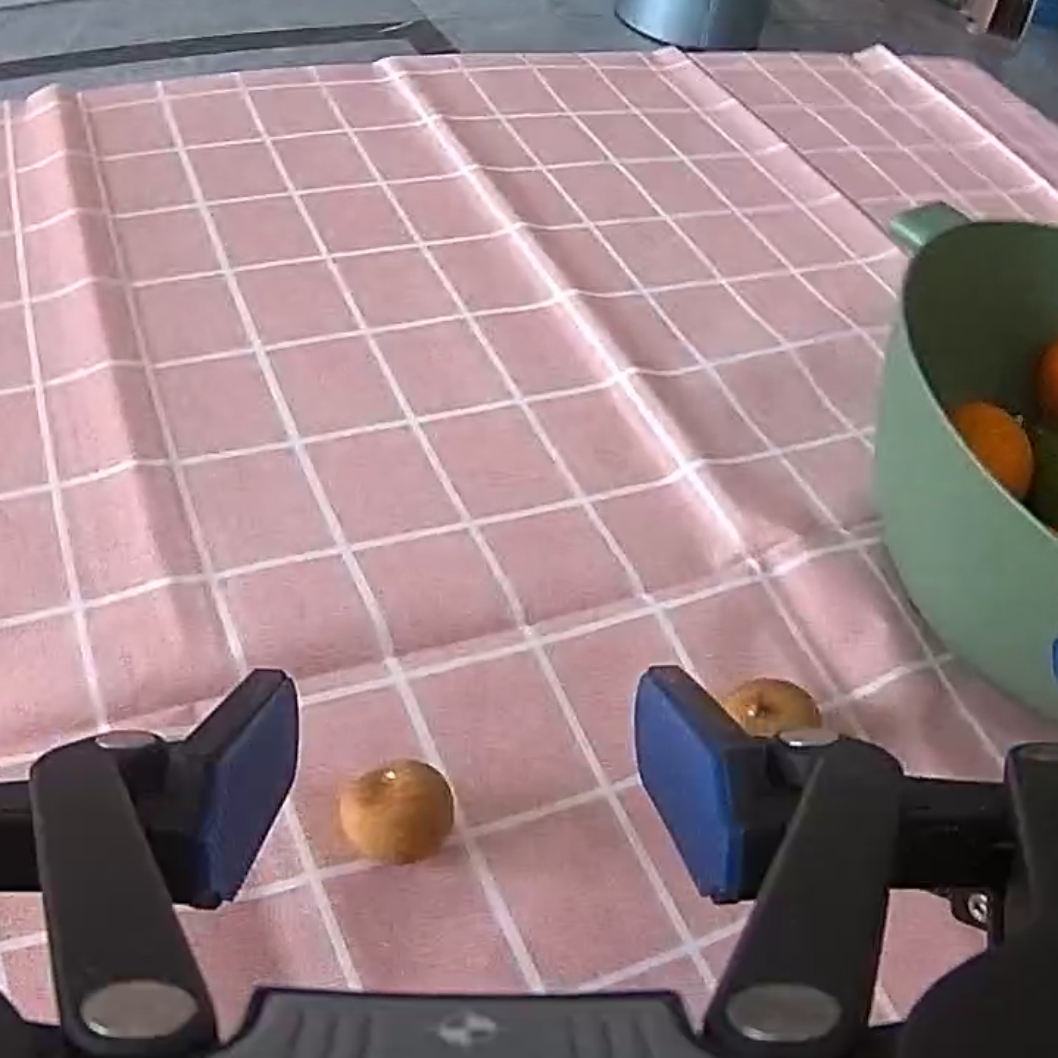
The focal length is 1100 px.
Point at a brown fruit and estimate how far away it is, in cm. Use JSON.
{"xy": [390, 810], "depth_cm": 23.2}
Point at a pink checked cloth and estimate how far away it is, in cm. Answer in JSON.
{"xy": [456, 392], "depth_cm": 36.5}
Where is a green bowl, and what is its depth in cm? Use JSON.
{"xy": [995, 584], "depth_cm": 26.0}
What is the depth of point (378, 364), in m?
0.370
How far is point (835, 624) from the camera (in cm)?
31.1
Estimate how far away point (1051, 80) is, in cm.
188.0
